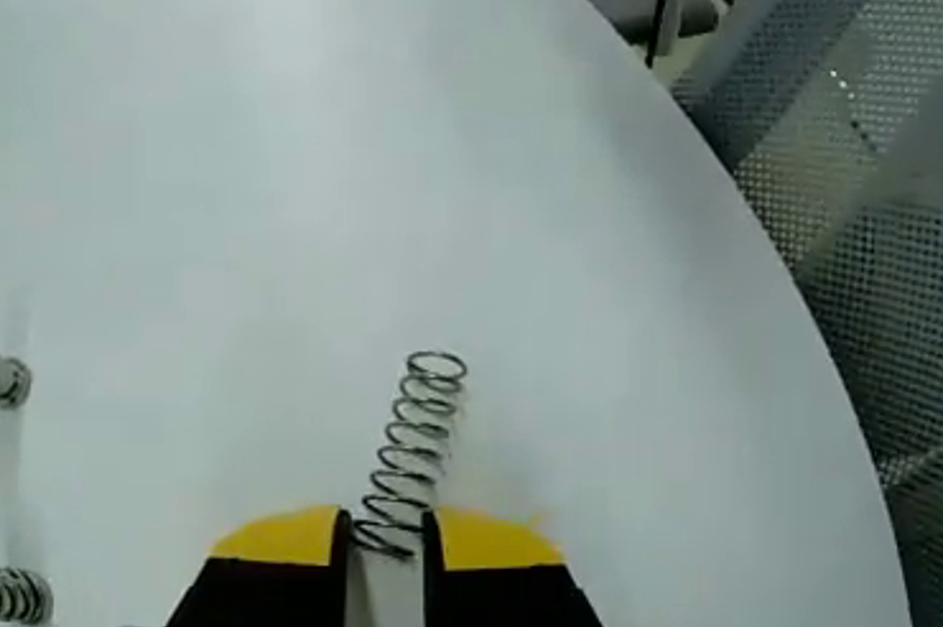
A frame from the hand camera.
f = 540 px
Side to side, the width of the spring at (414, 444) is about 0.6 inches.
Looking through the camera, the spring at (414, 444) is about 5.2 inches away.
